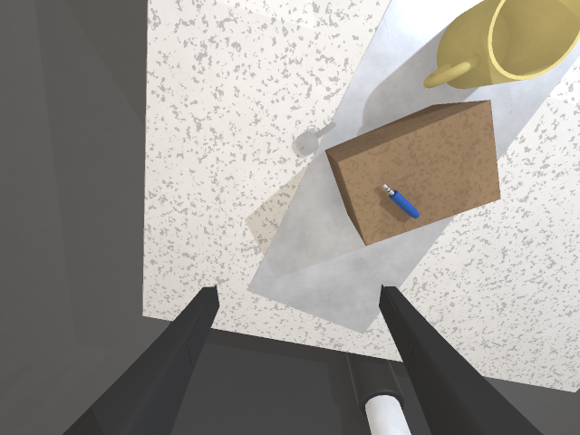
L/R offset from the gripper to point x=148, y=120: 18.5 cm left.
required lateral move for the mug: Right.
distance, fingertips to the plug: 16.3 cm.
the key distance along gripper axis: 22.7 cm.
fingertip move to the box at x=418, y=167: 11.3 cm right, then 3.7 cm up, then 13.9 cm forward.
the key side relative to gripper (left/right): Right.
